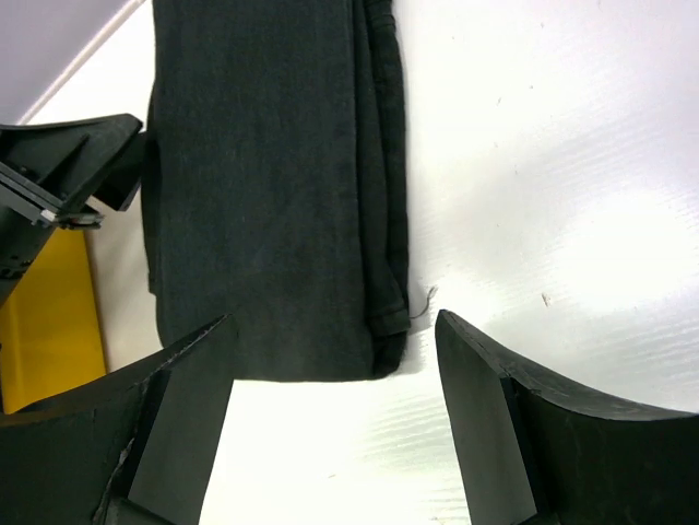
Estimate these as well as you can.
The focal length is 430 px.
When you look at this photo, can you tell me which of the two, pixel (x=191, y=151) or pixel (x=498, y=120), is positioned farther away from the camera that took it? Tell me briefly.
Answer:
Pixel (x=191, y=151), by depth.
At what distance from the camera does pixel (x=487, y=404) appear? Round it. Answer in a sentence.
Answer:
Its depth is about 9 cm.
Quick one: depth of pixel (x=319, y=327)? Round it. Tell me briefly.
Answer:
About 27 cm.
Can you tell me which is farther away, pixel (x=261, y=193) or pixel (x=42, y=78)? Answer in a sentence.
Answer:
Pixel (x=42, y=78) is the farther one.
